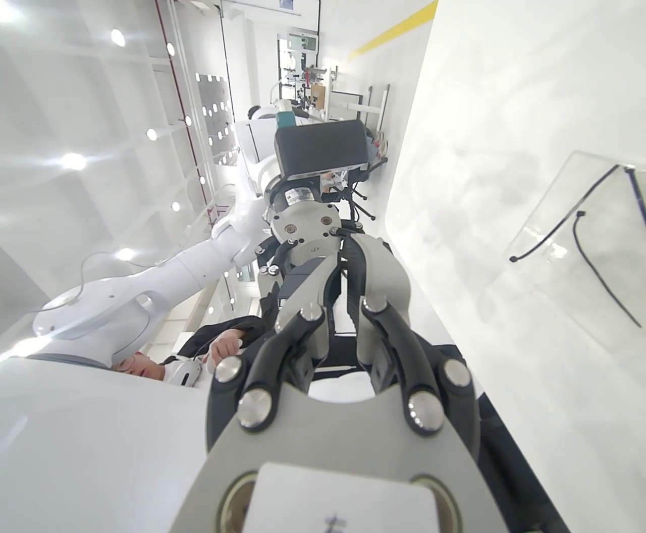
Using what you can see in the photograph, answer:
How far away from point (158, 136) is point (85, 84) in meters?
1.329

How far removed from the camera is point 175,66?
200.43 inches

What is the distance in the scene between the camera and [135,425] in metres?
0.252

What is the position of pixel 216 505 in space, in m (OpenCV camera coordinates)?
(-0.024, 0.050, 0.044)

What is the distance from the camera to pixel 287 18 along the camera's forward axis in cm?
516.0

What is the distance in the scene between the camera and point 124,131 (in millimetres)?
4279

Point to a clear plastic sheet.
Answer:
(621,242)

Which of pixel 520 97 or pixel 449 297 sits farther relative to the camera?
pixel 449 297

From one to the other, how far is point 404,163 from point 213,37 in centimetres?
728.5

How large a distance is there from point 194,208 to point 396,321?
7325 millimetres

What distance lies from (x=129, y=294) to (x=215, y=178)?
271.76 inches

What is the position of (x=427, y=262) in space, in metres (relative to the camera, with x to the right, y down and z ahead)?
(0.145, 0.023, 0.381)

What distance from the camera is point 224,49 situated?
5251 millimetres

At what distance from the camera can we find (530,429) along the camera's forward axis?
206 millimetres

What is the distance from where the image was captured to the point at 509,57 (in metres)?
0.241

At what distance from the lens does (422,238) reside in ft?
1.318

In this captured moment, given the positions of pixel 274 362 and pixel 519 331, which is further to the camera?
pixel 519 331

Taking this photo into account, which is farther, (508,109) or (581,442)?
(508,109)
